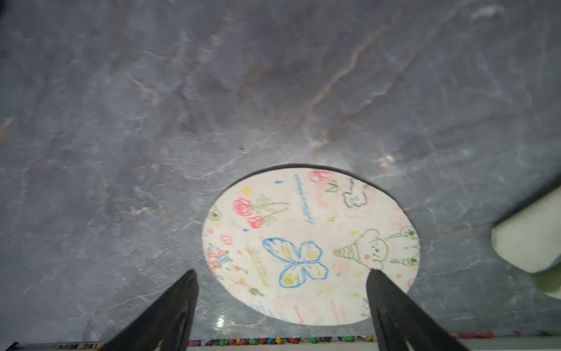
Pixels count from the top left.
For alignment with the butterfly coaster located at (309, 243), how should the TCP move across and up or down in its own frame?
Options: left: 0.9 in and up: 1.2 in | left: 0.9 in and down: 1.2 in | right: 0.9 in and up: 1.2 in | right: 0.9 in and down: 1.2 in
right: 0.9 in and down: 1.2 in
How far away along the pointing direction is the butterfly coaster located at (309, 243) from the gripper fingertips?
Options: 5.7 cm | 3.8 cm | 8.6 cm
5.7 cm
